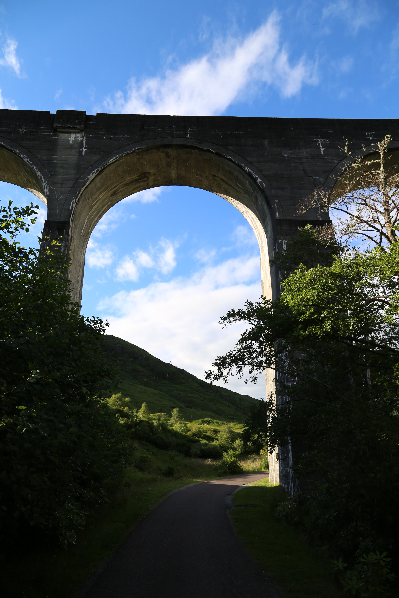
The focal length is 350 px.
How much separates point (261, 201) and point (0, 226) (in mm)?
12766

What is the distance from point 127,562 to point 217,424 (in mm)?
70605

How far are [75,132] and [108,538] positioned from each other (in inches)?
672

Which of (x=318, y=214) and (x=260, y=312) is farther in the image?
(x=318, y=214)

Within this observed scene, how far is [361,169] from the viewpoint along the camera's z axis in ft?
54.3

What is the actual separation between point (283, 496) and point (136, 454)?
68.0ft

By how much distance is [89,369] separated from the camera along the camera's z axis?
742 cm

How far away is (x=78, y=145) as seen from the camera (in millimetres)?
16828

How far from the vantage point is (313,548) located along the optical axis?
29.4ft

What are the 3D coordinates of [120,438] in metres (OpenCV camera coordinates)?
(-3.64, 6.39, 15.87)

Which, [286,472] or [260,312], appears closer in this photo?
[260,312]

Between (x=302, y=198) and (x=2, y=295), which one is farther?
(x=302, y=198)

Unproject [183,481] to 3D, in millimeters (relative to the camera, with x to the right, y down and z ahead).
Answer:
(-1333, 14755, 28016)

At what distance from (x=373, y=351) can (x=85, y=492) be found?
303 inches

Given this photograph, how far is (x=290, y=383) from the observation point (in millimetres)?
13375

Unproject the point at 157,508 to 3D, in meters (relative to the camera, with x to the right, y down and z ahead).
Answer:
(-1.89, 9.37, 15.48)

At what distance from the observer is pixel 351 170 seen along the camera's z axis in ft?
54.9

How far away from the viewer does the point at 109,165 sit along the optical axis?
55.2 ft

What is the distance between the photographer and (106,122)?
17.4 meters

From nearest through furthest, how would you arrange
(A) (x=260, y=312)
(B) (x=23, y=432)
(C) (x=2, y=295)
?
(B) (x=23, y=432) → (C) (x=2, y=295) → (A) (x=260, y=312)

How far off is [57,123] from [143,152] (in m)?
4.35

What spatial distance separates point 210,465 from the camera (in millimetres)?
37438

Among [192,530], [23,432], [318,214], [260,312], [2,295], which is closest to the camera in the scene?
[23,432]
